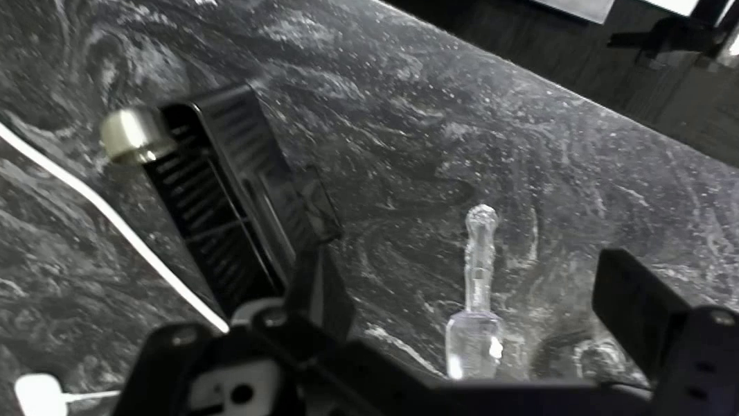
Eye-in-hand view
> Distance from the spot at column 247, row 355 to the black basket at column 251, row 149?
30.3 centimeters
> Distance from the spot at column 465, row 242 to the spot at column 345, row 237?
11.3 centimeters
> Distance from the spot at column 113, row 232 to the spot at column 21, row 96?
15.0 centimeters
